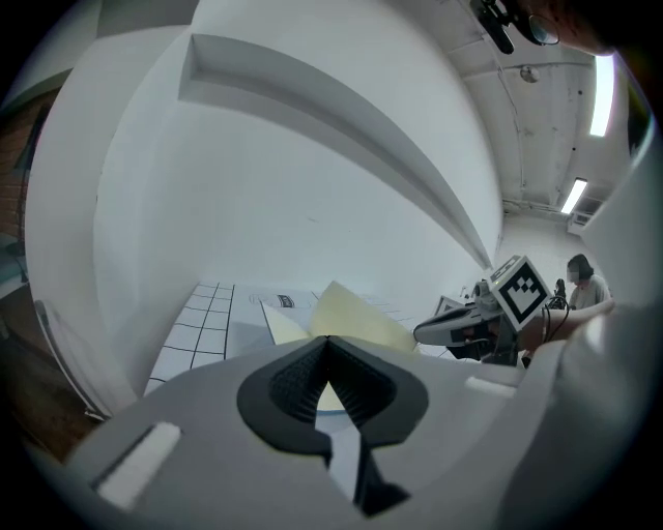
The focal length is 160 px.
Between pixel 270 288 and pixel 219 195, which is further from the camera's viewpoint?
pixel 270 288

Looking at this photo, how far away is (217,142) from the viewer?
0.339 meters

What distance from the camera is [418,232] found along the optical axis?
2.928ft

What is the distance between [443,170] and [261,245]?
96.4cm

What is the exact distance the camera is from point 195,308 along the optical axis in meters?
0.292

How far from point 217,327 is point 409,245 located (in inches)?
38.24

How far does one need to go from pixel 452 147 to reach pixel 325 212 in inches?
37.18

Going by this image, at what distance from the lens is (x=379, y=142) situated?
58.0cm

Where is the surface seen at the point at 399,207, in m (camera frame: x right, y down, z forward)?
(0.363, -0.293, 0.754)

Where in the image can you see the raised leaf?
(356, 317)

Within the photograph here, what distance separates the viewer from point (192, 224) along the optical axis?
37.5 centimetres

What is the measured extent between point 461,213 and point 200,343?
1575 mm

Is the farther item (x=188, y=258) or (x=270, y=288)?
(x=270, y=288)

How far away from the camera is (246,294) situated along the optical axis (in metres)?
0.449

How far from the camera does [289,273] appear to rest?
574mm

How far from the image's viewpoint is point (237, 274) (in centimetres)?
48.3

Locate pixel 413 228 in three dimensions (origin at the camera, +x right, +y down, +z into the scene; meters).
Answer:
(0.502, -0.211, 0.861)

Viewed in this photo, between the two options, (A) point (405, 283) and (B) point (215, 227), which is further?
(A) point (405, 283)
